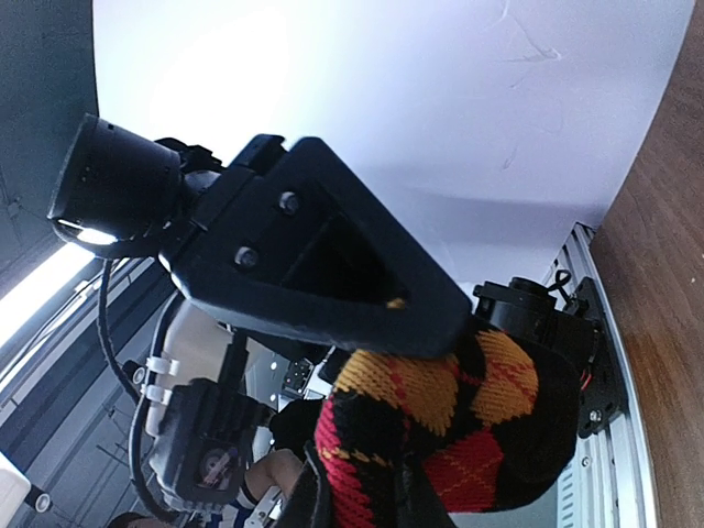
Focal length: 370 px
**Question:** What's the distance between the surface at [476, 408] and the surface at [355, 21]?
[a] 84.5 cm
[b] 50.3 cm
[c] 30.0 cm
[d] 141.8 cm
**Answer:** b

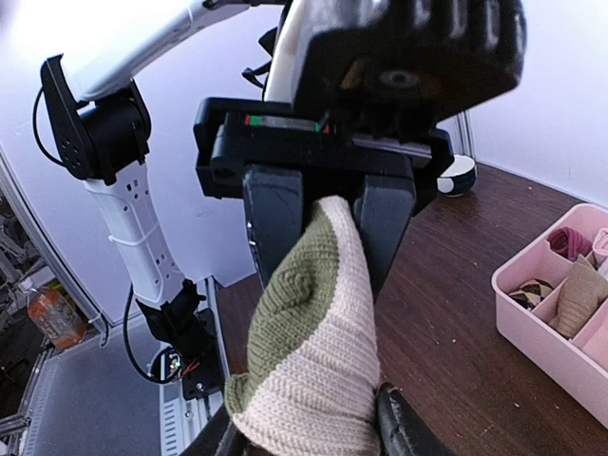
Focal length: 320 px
**Question:** What's the distance between the surface at [552, 131] and the surface at [55, 113]?
[a] 79.0 cm
[b] 39.8 cm
**Answer:** a

